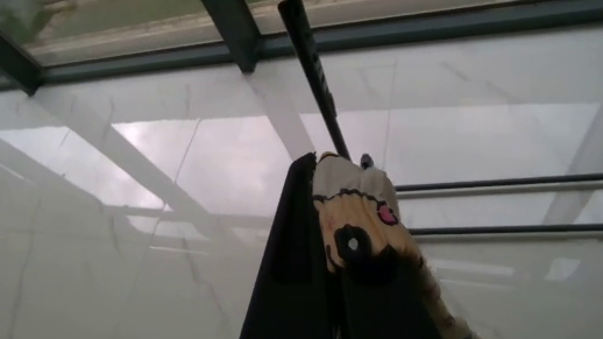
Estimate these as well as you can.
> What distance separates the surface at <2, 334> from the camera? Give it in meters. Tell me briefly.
1.30 metres, roughly.
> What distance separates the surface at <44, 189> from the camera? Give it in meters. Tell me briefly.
1.66 metres, roughly.
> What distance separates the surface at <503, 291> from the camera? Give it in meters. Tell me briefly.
0.96 metres, roughly.
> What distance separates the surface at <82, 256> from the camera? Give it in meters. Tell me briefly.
1.39 metres, roughly.
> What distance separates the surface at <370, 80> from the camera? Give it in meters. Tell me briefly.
1.43 metres, roughly.
